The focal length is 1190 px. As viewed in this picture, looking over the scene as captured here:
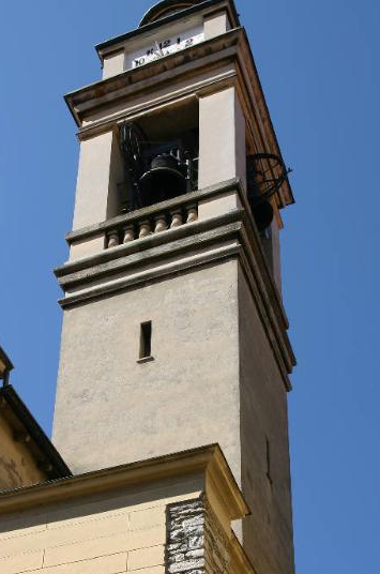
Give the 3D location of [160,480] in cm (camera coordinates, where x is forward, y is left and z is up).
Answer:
(891, 22, -145)

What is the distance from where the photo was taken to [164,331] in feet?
52.8

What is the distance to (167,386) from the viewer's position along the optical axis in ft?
50.4

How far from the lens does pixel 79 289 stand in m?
17.4

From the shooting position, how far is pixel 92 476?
9.03m

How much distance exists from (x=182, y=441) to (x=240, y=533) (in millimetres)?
1630

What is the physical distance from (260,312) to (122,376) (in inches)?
98.4

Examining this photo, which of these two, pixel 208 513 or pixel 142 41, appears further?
pixel 142 41

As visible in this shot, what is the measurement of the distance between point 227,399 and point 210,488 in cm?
586

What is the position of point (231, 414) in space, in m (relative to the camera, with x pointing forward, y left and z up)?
(14.49, -0.51, -1.56)

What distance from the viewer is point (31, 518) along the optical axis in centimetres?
923

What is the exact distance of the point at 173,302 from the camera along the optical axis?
646 inches

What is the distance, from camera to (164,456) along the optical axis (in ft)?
29.0

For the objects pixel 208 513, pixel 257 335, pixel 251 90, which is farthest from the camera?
pixel 251 90

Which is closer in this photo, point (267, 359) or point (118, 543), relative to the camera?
point (118, 543)

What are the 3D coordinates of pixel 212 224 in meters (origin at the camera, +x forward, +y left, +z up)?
(17.02, -0.32, 0.90)

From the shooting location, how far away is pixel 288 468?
16995mm

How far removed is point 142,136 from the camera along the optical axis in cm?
2040

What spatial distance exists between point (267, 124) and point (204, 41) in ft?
6.89

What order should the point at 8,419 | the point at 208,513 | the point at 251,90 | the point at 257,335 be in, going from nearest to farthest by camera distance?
the point at 208,513 < the point at 8,419 < the point at 257,335 < the point at 251,90

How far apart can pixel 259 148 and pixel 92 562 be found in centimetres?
1310

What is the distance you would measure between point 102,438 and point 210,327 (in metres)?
2.05

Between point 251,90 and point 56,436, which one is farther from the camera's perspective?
point 251,90
